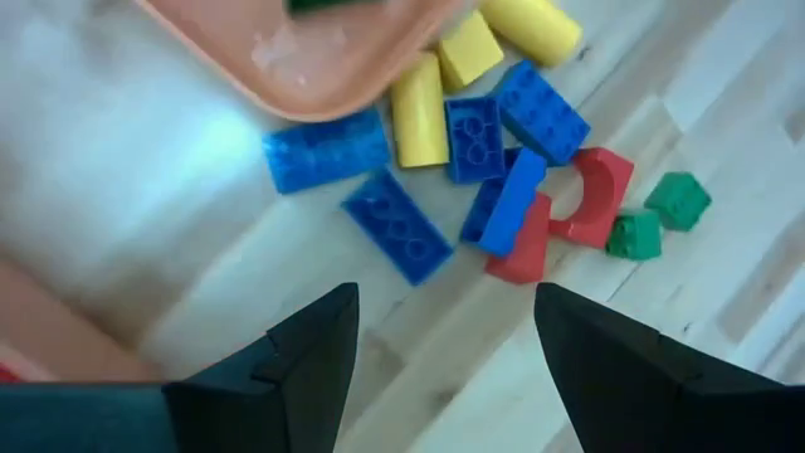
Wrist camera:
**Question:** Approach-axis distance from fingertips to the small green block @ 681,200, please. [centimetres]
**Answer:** Approximately 18.2 cm

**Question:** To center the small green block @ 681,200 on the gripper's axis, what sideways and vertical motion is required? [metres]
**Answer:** Right 0.185 m, then down 0.023 m

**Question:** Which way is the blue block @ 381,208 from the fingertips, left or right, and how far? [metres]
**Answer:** Left 0.024 m

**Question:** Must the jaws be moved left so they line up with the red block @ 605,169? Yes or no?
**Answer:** No

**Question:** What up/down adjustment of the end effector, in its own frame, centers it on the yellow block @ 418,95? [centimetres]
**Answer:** Up 4.9 cm

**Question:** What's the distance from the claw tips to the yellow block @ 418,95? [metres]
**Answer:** Approximately 0.143 m

